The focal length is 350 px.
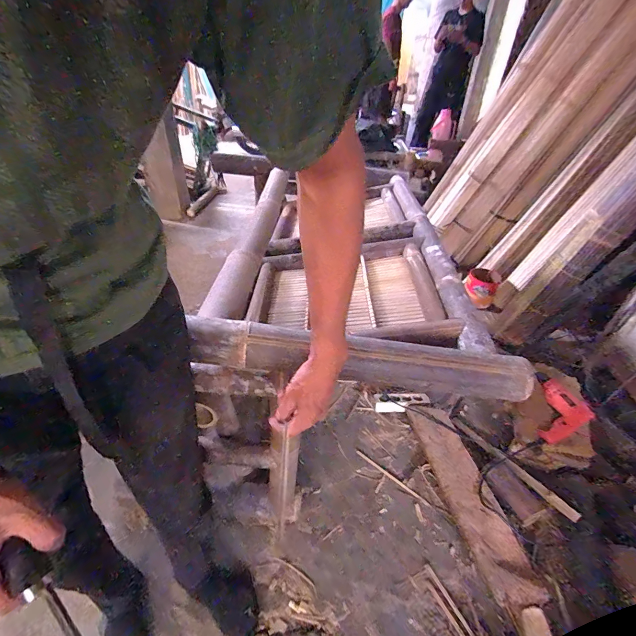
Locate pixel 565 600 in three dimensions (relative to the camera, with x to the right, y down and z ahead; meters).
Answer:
(0.546, 0.622, 0.765)

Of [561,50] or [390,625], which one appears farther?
[561,50]

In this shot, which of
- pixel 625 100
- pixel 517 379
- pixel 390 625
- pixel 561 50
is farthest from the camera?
pixel 561 50

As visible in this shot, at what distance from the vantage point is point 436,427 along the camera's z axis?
1099 millimetres

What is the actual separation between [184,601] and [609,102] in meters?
2.179

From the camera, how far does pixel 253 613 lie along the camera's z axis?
77.3 centimetres

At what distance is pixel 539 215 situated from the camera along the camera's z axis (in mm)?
1590

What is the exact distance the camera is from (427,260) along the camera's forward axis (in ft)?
2.974

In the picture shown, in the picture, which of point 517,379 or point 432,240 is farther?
point 432,240

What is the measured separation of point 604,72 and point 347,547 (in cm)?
200.5

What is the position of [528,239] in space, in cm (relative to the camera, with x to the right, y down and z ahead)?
(98.0, -36.5, 161.5)

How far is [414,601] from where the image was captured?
803 millimetres

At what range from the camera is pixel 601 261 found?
51.76 inches

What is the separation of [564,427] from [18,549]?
4.000 ft

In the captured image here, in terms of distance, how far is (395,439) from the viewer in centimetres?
112.2

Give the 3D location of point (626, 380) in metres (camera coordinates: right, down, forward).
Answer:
(0.999, 0.202, 1.122)

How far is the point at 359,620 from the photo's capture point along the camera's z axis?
2.544 feet

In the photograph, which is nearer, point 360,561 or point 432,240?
point 360,561

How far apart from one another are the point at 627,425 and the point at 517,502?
1.617 ft

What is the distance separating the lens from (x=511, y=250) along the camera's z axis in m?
1.684

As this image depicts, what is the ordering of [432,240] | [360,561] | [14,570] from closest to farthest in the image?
[14,570] < [360,561] < [432,240]

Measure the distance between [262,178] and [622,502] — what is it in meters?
1.556

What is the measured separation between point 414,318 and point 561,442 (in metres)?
0.633
